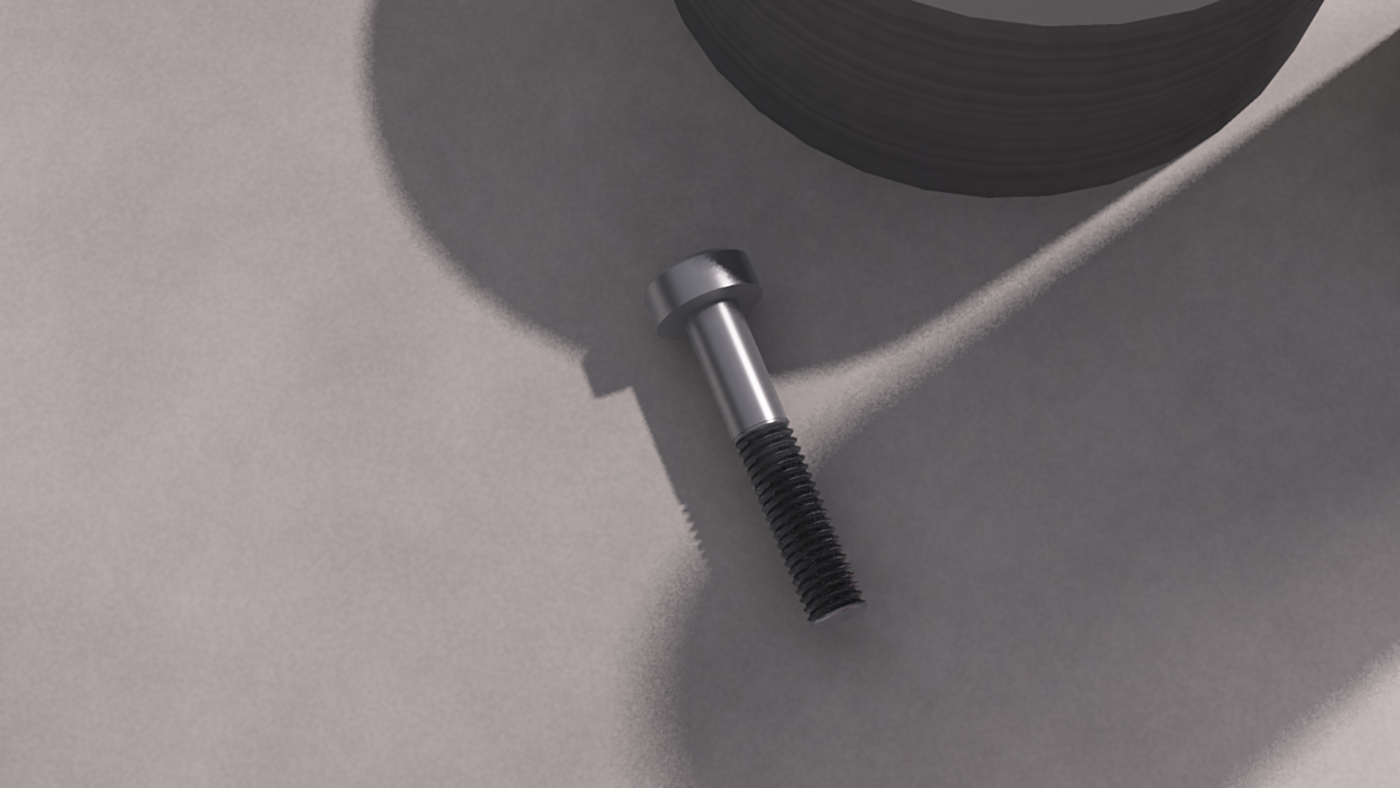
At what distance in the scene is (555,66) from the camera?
0.28 m

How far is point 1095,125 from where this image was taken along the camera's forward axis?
24.9 centimetres

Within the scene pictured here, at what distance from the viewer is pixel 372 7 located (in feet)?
0.91

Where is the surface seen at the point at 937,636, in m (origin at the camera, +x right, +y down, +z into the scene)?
(0.031, 0.031, 0.249)

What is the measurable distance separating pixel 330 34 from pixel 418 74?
0.048 feet

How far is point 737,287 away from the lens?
250 millimetres

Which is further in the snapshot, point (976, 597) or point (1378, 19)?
point (1378, 19)

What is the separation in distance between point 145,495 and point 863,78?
109 mm

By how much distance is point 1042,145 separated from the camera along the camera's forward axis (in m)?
0.25

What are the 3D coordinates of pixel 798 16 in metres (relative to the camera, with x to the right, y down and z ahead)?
(0.012, -0.047, 0.241)

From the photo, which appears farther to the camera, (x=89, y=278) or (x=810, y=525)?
(x=89, y=278)

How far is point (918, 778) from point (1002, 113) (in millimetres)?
85

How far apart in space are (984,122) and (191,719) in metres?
0.13

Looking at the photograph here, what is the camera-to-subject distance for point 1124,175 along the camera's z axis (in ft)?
0.88

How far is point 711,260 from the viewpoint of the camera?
249mm

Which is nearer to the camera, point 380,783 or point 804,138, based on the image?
point 380,783

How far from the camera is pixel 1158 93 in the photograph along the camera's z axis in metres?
0.24

